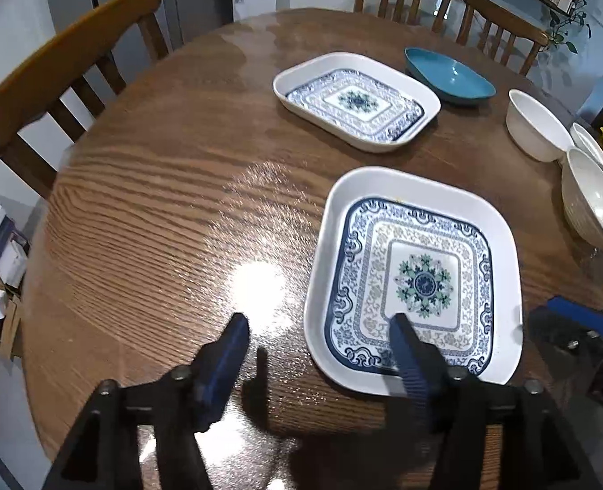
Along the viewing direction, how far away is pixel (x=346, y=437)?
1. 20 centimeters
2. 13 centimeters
2. 13 centimeters
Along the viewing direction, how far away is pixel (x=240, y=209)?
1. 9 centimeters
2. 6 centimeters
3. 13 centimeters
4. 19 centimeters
4. 19 centimeters
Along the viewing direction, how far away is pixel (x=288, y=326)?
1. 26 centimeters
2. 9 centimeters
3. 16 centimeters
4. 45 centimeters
3. 16 centimeters
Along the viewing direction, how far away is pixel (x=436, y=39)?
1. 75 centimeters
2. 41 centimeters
2. 41 centimeters
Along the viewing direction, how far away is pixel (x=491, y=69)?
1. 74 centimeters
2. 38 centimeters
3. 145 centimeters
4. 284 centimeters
2. 38 centimeters
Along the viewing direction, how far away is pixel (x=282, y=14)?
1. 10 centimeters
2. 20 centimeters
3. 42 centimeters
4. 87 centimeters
3. 42 centimeters
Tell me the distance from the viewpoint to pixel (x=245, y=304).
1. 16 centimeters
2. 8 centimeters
1. 16 centimeters
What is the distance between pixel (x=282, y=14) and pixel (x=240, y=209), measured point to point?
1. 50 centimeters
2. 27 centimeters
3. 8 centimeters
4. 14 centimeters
1. 50 centimeters
